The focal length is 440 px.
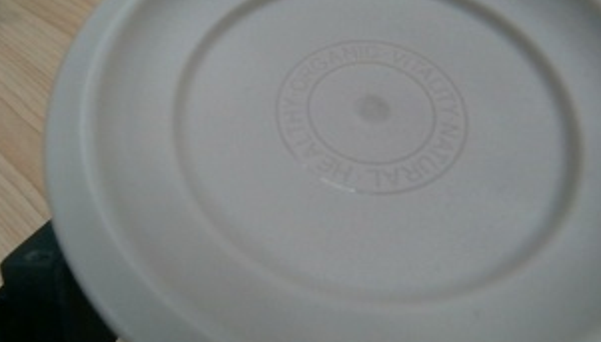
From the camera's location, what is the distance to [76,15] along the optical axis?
0.789 ft

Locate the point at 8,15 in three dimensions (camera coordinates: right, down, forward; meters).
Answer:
(-0.164, -0.088, 0.240)

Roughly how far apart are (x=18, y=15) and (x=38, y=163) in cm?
10.7

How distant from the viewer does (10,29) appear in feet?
0.770

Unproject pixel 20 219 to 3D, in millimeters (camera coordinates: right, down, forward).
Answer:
(-113, 19, 175)

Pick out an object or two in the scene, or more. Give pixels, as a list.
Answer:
- round beige dish (378, 155)

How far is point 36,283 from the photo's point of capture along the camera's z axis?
6.2 cm

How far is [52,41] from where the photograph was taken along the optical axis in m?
0.230

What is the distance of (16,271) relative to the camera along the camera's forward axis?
6.2 cm

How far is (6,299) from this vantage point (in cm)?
6.3

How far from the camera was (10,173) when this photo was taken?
0.187 m

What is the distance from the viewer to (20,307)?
6.3cm
